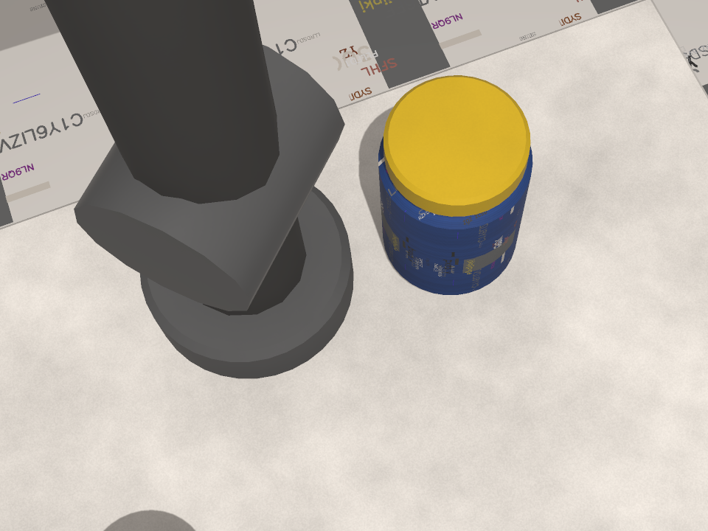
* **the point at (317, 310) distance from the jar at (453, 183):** 9.6 centimetres
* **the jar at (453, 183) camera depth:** 45.3 centimetres
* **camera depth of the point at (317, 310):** 51.0 centimetres
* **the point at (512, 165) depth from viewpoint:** 45.5 centimetres
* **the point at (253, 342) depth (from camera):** 50.6 centimetres
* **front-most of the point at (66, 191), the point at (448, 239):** The point at (448, 239)
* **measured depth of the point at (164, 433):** 52.8 centimetres
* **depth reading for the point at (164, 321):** 51.3 centimetres
